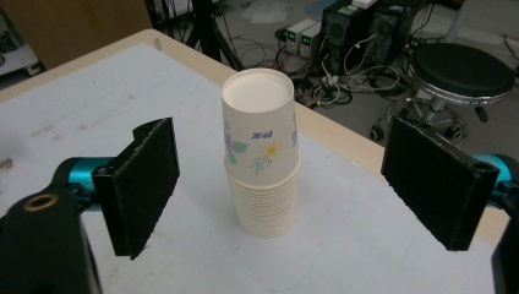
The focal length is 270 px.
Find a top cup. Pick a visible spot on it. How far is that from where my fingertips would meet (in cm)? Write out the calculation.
Where the fingertips would meet: at (280, 162), depth ≈ 11.2 cm
Top cup: at (260, 129), depth ≈ 18.8 cm
Forward = object depth - fingertip depth = 18.8 - 11.2 = 7.6 cm
Right of the fingertips ≈ -0.8 cm
Down from the fingertips ≈ -1.9 cm
Distance = sqrt(forward^2 + right^2 + down^2) = sqrt(7.6^2 + (-0.8)^2 + (-1.9)^2) = 7.9 cm
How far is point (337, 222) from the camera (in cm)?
31.6
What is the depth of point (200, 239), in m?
0.31
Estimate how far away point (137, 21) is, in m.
1.84
